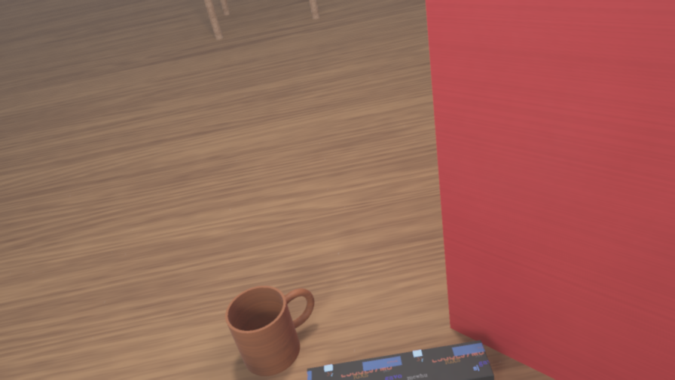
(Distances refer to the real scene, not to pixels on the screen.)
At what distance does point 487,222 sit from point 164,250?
1.885 ft

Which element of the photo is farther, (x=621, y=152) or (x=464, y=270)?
(x=464, y=270)

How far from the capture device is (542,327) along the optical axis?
50.1 cm

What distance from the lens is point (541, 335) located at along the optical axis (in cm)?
50.7

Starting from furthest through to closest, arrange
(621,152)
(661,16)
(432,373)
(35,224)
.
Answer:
(35,224), (432,373), (621,152), (661,16)

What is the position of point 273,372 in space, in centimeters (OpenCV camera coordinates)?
(-7.6, 21.8, 59.4)

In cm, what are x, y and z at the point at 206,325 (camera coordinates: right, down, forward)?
(-18.0, 18.5, 68.3)

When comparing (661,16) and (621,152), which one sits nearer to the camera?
(661,16)

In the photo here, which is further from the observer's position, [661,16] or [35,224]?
[35,224]

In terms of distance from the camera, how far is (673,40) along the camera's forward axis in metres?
0.30

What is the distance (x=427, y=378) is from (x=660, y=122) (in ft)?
1.06

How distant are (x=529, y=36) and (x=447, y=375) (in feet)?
1.11

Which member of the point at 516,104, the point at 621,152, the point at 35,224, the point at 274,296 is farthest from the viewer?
the point at 35,224

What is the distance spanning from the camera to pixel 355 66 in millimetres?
1406

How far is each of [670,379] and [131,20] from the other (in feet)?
8.71

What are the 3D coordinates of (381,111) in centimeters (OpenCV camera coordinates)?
(10.1, -18.0, 113.9)

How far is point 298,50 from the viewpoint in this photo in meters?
1.62

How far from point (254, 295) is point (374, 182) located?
1.190 ft

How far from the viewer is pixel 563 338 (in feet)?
1.61

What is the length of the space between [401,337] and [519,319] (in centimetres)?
15.2

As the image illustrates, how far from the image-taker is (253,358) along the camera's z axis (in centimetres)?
58.0

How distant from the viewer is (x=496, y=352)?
1.865 feet

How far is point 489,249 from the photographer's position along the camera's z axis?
0.49 m
